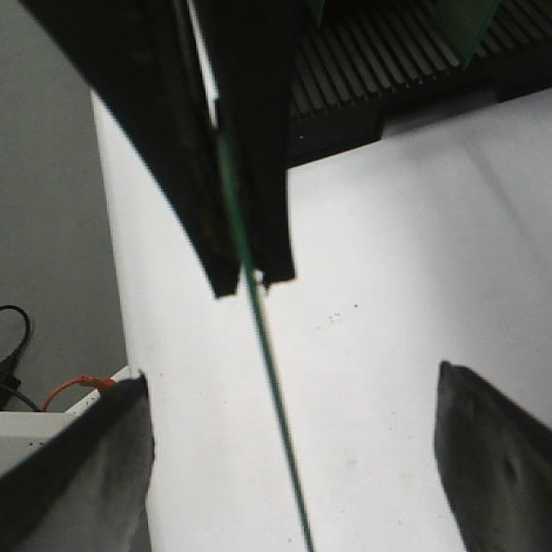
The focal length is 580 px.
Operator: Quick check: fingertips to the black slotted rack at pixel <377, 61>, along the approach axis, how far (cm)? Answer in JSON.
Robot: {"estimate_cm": 32}
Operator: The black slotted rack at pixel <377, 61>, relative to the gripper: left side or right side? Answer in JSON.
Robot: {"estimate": "right"}
